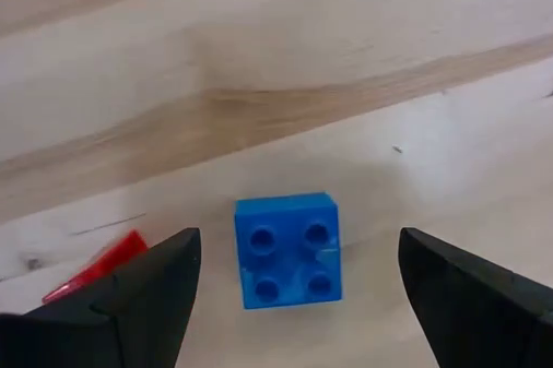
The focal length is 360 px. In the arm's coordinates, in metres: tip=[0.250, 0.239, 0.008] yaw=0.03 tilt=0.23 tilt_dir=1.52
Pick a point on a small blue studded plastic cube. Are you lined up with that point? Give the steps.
Small blue studded plastic cube: pixel (287, 250)
Going straight down, the gripper lands at: (303, 246)
Error right in the picture ≈ -0.005 m
Error up in the picture ≈ -0.001 m
Picture right, in the arm's axes = (cos(yaw), sin(yaw)) = (cos(0.03), sin(0.03)) = (1.000, 0.030)
Picture up, in the arm's axes = (-sin(yaw), cos(yaw)) = (-0.030, 1.000)
Move = error right × picture right + error up × picture up = -0.005 × (1.000, 0.030) + (-0.001) × (-0.030, 1.000) = (-0.005, -0.001) m
New position = tip + move = (0.250, 0.239) + (-0.005, -0.001) = (0.245, 0.238) m
Length of the move = √((-0.005)² + (-0.001)²) = 0.005 m
Lined up (within 0.02 m)? 0.005 < 0.02, so yes
